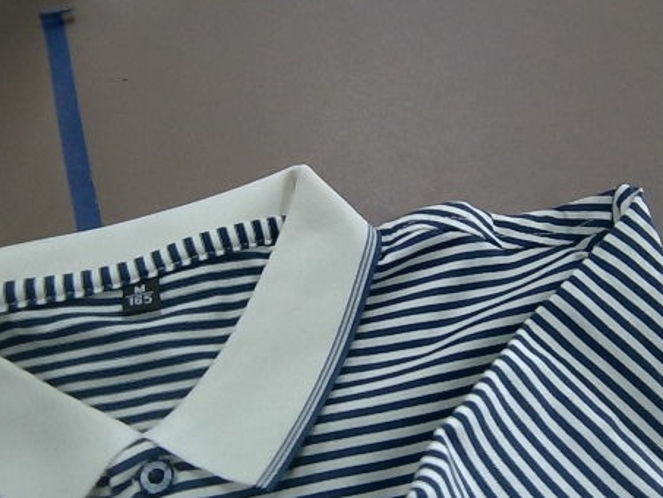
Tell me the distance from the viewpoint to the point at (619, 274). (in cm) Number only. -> 24.0
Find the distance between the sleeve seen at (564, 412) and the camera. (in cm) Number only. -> 22.3
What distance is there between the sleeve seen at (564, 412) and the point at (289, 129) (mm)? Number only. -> 170
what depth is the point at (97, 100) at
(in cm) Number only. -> 32.2
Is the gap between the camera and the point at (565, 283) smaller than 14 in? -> Yep
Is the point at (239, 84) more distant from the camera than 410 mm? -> Nope
